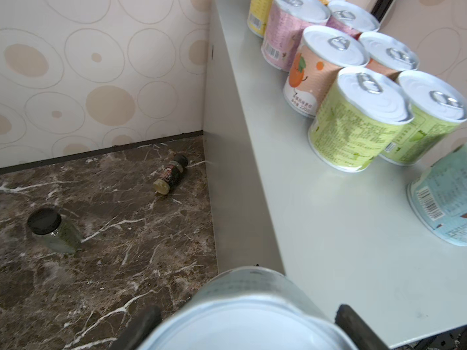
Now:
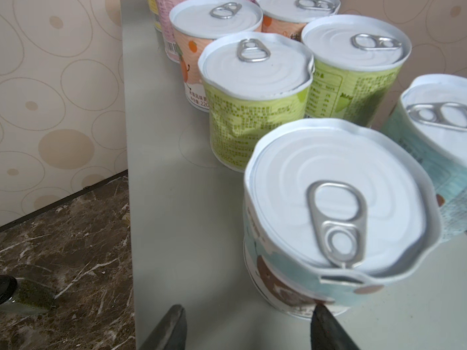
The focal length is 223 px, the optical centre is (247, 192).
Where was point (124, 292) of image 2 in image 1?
[148, 250]
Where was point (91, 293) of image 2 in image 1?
[117, 245]
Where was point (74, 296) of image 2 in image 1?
[100, 244]
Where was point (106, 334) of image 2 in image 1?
[129, 284]
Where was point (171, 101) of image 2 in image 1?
[273, 98]
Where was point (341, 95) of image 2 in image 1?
[419, 131]
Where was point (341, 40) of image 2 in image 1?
[423, 92]
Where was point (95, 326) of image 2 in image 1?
[118, 274]
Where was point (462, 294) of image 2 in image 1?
out of view
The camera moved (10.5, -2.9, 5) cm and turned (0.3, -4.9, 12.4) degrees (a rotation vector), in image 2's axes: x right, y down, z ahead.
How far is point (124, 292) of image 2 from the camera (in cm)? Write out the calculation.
Same point in image 1: (148, 250)
Lens distortion: small, but non-square pixels can throw off triangulation
Depth ≈ 45.1 cm
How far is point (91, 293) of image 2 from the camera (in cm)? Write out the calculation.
Same point in image 1: (117, 245)
Lens distortion: small, but non-square pixels can throw off triangulation
Depth ≈ 44.8 cm
